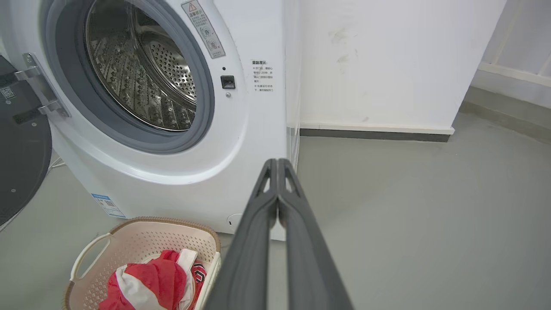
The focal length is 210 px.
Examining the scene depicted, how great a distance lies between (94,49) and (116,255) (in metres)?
0.51

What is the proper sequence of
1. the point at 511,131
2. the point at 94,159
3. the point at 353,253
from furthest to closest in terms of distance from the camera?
1. the point at 511,131
2. the point at 353,253
3. the point at 94,159

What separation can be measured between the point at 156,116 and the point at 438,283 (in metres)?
0.95

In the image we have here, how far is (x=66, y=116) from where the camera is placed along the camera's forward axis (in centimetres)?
47.2

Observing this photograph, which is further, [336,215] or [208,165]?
[336,215]

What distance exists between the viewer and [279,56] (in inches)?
11.89

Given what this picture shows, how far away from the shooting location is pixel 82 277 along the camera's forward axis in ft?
1.44

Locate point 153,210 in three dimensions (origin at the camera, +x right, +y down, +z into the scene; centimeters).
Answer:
(-35.5, 17.2, 62.1)

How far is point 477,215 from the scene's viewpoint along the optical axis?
0.65 m

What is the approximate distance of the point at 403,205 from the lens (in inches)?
27.68

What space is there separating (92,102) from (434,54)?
107.2 centimetres

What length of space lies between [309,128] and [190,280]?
0.77m

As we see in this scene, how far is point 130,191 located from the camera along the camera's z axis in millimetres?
580

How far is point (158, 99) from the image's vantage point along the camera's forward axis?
0.76 metres

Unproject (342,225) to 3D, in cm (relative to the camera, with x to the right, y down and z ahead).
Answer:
(21.5, 23.1, 66.5)

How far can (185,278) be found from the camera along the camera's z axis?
0.51 m

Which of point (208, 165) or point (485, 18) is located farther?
point (485, 18)
